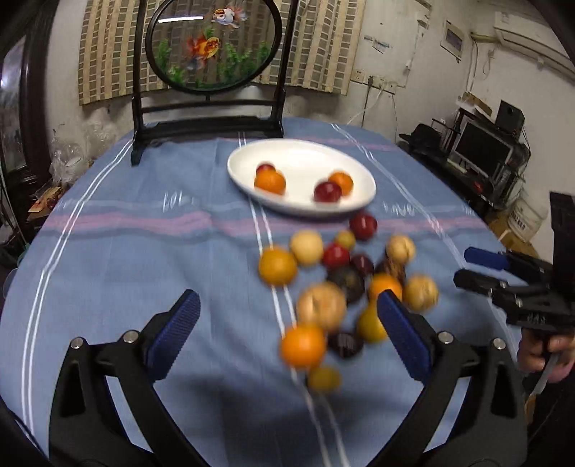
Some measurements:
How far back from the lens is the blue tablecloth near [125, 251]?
8.1 in
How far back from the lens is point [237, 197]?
12.7 in
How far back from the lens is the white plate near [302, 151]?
17.7 in
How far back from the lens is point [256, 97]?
39.2 in
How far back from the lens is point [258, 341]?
6.8 in
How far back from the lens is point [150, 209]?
10.7 in
